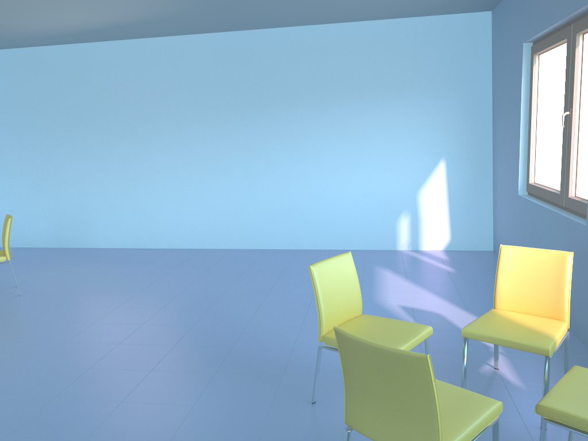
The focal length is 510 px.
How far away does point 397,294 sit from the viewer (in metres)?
4.14

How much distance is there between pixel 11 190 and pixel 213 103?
9.75 feet

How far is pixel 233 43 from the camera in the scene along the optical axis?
5.81m

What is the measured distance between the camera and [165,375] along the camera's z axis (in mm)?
2889

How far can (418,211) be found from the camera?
18.2 ft

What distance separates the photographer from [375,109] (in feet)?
18.3

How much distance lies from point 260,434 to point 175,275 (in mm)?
2918

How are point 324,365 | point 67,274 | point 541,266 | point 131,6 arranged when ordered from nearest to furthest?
point 541,266 < point 324,365 < point 131,6 < point 67,274

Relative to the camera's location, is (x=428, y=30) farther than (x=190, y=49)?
No

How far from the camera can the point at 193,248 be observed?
617 cm

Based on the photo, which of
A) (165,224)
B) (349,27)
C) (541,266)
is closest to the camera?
(541,266)

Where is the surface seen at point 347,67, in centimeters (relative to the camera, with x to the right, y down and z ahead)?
(59, -169, 561)

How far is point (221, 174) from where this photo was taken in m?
5.94

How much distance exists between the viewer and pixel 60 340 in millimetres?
3463

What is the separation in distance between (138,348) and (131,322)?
0.53 metres

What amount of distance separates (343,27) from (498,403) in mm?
4741

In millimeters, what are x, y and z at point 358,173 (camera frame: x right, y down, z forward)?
(715, -518, 5634)

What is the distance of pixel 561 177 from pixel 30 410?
3557mm

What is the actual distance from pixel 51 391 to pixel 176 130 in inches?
149

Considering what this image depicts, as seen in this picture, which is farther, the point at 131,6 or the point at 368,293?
the point at 131,6

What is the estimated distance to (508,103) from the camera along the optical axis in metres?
4.72

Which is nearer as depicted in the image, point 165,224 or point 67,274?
point 67,274

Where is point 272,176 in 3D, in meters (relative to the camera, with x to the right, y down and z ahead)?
(-0.25, -0.50, 5.81)
